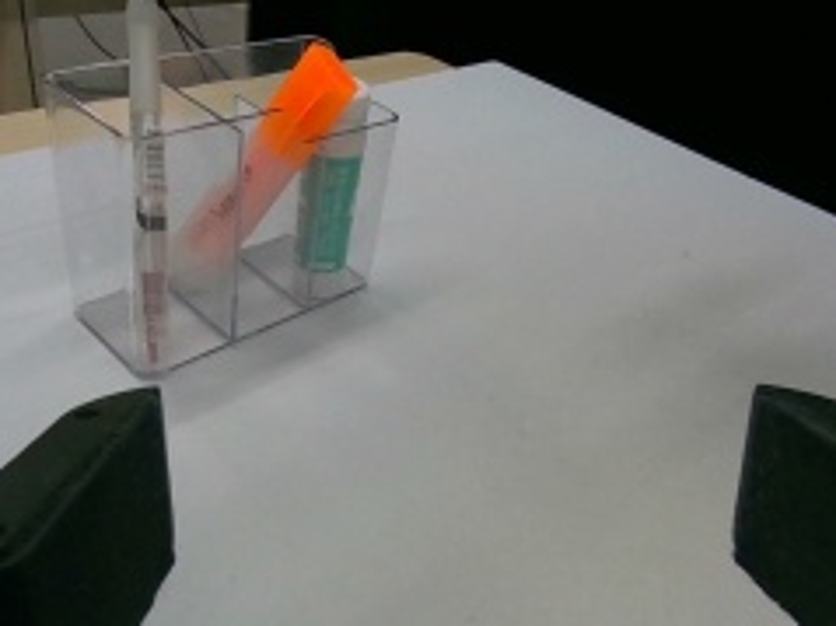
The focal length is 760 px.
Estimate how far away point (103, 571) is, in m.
0.077
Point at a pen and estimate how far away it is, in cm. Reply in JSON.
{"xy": [152, 183], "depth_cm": 24.6}
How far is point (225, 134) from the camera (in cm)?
25.6
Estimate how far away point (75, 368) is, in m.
0.302
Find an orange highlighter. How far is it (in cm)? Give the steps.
Location: (320, 85)
Endpoints: (196, 262), (337, 62)
Apparent size = √((337 − 196)² + (262 − 62)²) = 245 px
Real size ≈ 9.1 cm
Distance = focal length × real size ÷ apparent size = 760 × 9.1 ÷ 245 = 28.2 cm
